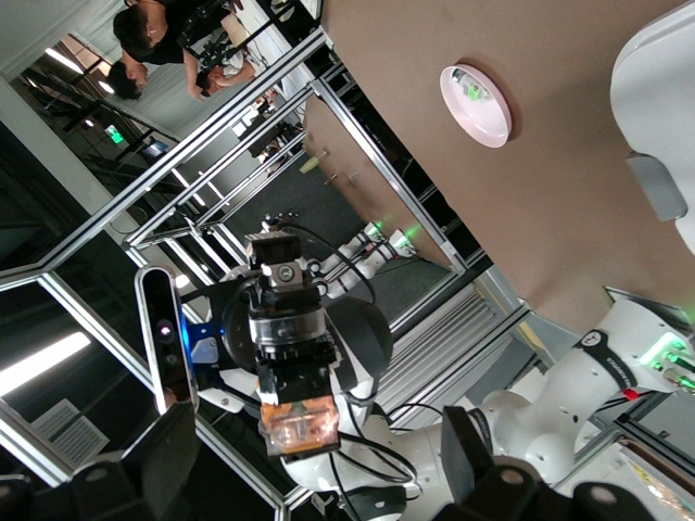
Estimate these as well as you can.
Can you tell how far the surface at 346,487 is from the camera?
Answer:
53.8 cm
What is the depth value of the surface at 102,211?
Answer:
130.4 cm
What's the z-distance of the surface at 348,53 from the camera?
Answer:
121.4 cm
